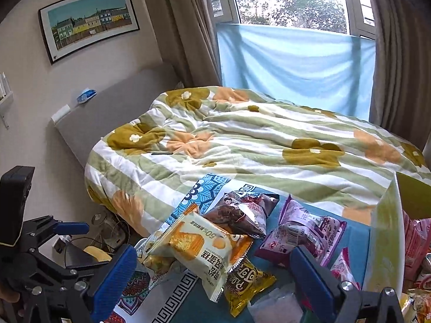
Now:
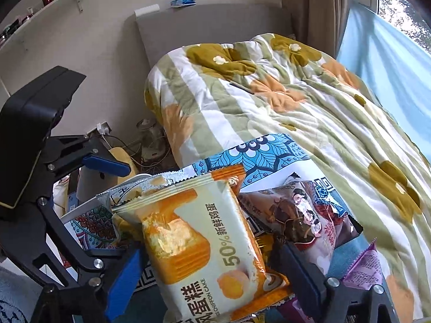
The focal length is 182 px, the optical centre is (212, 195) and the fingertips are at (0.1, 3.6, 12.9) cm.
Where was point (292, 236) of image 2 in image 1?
[235, 218]
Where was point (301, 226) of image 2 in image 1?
[235, 211]
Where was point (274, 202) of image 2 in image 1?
[218, 210]
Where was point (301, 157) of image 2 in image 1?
[225, 182]
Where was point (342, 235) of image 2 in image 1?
[268, 205]
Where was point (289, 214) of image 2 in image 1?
[227, 210]
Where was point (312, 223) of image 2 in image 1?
[240, 207]
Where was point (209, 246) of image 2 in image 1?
[201, 235]
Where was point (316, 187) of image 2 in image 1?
[237, 192]
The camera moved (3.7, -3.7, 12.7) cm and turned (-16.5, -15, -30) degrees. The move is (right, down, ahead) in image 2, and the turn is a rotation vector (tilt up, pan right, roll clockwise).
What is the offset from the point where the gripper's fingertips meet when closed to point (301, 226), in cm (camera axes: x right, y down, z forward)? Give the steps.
In image 1: (235, 211)
Lens distortion: large, but it has little effect on this depth
With the camera's turn undone = (235, 211) rotated by (16.5, 15, 30) degrees = (286, 183)
Shift in y = 183 - 226 = -43 px
Pixels from centre = 183 - 195 = -12 px
Depth = (focal length · move down - pixels from centre · move ahead) / shift = (182 · (-3.7) - (-12) · 12.7) / (-43) = (-673.4 - (-152.4)) / (-43) = -521 / (-43) = 12.1 cm
Right of the camera ≈ 6.5 cm
Down from the camera ≈ 2.2 cm
From the fingertips = (right, down, depth) - fingertips = (6.5, 2.2, 12.1) - (0.1, 3.6, 12.9) = (6.4, -1.4, -0.8) cm
Is that point where the fingertips would close? no
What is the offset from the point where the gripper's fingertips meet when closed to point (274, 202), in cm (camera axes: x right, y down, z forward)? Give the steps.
In image 1: (218, 210)
Lens distortion: small
With the camera's turn undone = (218, 210) rotated by (16.5, 15, 30) degrees = (271, 173)
Shift in y = 173 - 202 = -29 px
Pixels from centre = 173 - 195 = -22 px
Depth = (focal length · move down - pixels from centre · move ahead) / shift = (182 · (-3.7) - (-22) · 12.7) / (-29) = (-673.4 - (-279.4)) / (-29) = -394 / (-29) = 13.6 cm
Right of the camera ≈ 4.9 cm
Down from the camera ≈ 0.6 cm
From the fingertips = (right, down, depth) - fingertips = (4.9, 0.6, 13.6) - (0.1, 3.6, 12.9) = (4.8, -3.0, 0.7) cm
Is that point where the fingertips would close? no
